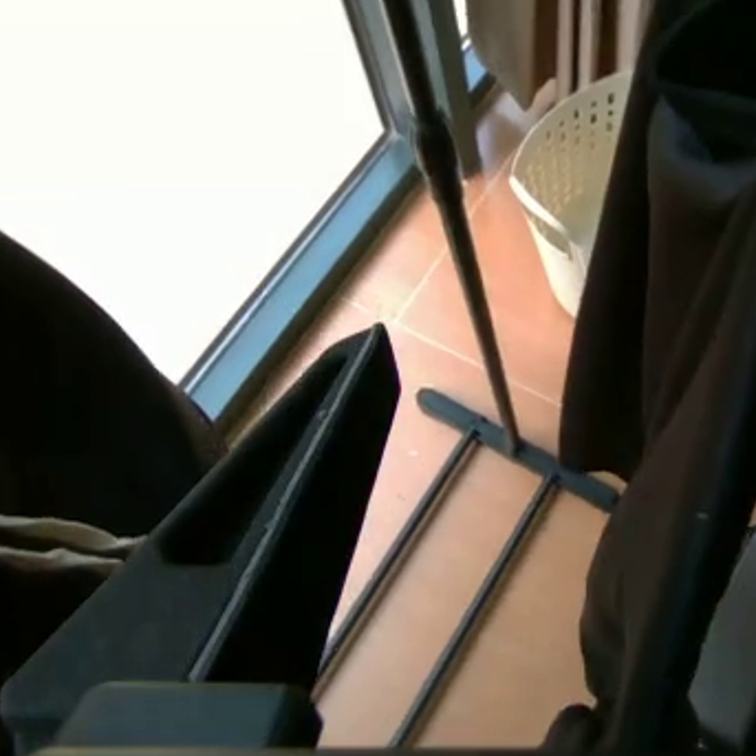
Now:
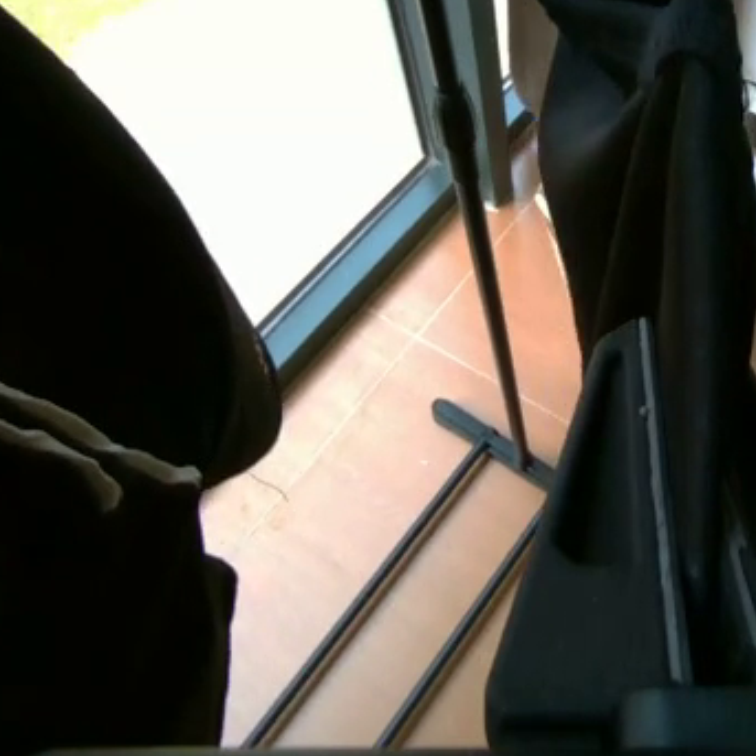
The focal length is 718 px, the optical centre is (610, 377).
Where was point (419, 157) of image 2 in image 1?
[379, 132]
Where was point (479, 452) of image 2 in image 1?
[469, 441]
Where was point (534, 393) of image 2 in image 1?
[522, 375]
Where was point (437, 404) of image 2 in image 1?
[422, 393]
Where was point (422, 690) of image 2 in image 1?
[433, 683]
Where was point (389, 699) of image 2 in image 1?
[401, 694]
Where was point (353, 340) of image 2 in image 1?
[328, 331]
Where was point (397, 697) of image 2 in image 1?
[410, 691]
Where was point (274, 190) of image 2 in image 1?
[229, 181]
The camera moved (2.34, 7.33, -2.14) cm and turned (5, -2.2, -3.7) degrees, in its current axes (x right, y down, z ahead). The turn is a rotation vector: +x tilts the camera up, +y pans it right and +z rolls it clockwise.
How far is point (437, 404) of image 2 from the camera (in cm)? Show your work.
Same point in image 1: (422, 393)
Lens distortion: small
Corrected for the turn = (422, 393) rotated by (-5, 2.2, 3.7) degrees = (448, 444)
Shift in y = 444 - 404 = 40 px
Pixels from centre = 444 - 377 = 67 px
Depth = (focal length × move down - pixels from centre × move ahead) / shift = (718 × 7.33 - 67 × (-2.14)) / 40 = (5262.94 - (-143.38)) / 40 = 5406.32 / 40 = 135.2 cm
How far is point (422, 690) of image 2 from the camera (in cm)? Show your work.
Same point in image 1: (433, 683)
Lens distortion: small
Corrected for the turn = (433, 683) rotated by (-5, 2.2, 3.7) degrees = (433, 745)
Shift in y = 745 - 690 = 55 px
Pixels from centre = 745 - 377 = 368 px
Depth = (focal length × move down - pixels from centre × move ahead) / shift = (718 × 7.33 - 368 × (-2.14)) / 55 = (5262.94 - (-787.52)) / 55 = 6050.46 / 55 = 110.0 cm
